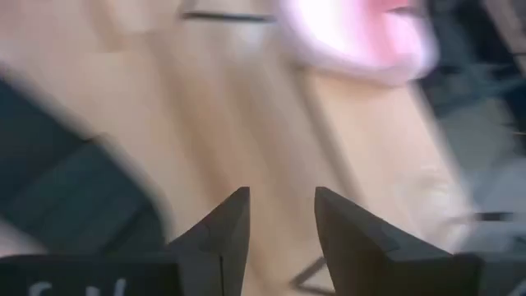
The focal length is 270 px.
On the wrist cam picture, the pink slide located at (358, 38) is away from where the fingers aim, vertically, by 6.6 cm up.
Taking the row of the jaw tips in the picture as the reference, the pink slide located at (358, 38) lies above it.
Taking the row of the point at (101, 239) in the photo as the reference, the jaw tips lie above it.
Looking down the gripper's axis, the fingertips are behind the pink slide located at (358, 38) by 19.7 cm.
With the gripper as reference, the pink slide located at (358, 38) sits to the right.
